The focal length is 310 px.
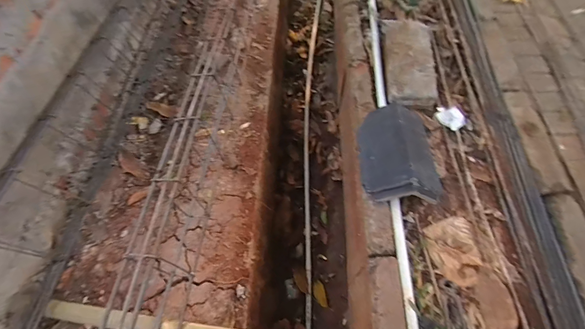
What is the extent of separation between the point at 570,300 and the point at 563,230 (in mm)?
184

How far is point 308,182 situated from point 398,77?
711mm

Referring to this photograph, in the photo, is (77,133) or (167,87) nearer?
(77,133)

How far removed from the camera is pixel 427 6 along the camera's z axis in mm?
1312

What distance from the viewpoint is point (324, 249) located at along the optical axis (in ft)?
4.74

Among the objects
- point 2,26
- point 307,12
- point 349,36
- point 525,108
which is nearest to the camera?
point 2,26

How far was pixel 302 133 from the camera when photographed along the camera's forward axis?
1.72 m

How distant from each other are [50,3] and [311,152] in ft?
3.97

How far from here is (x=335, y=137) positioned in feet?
5.61

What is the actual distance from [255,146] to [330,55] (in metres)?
1.00

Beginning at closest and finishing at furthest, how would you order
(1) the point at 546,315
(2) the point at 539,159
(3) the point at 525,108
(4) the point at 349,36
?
(1) the point at 546,315 → (2) the point at 539,159 → (3) the point at 525,108 → (4) the point at 349,36

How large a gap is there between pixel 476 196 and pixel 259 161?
0.79m

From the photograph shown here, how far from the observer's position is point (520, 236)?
0.88 m

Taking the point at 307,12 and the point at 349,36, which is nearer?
the point at 349,36

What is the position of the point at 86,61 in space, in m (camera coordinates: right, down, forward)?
(-0.784, -0.392, 1.167)

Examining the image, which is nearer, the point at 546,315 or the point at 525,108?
the point at 546,315

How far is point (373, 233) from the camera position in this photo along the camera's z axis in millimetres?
882

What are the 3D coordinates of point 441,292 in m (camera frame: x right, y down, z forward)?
(0.399, 0.341, 0.824)

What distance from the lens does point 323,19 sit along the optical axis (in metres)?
2.20

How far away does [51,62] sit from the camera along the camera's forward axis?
1.01 metres

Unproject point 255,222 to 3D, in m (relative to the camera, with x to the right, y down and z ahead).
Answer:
(-0.139, 0.219, 1.170)

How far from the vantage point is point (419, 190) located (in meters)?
0.89

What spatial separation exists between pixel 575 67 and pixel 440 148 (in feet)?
2.84
